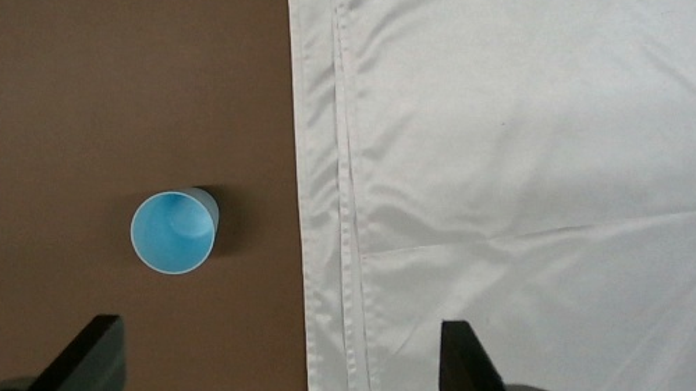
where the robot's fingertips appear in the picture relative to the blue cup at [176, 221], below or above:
below
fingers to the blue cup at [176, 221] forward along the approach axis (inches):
16
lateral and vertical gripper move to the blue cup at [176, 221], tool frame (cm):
left: 14, down: 6
